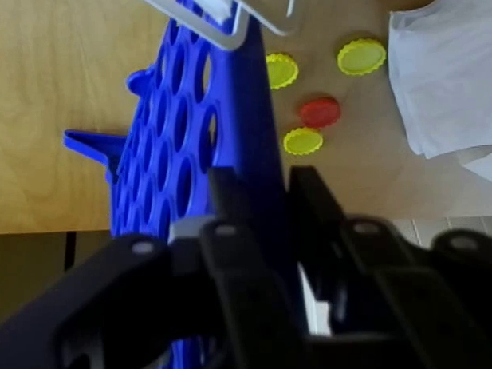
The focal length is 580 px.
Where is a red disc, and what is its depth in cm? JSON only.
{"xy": [321, 110], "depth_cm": 46.0}
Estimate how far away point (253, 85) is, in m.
0.169
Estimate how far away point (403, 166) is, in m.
0.535
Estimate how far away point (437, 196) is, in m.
0.581
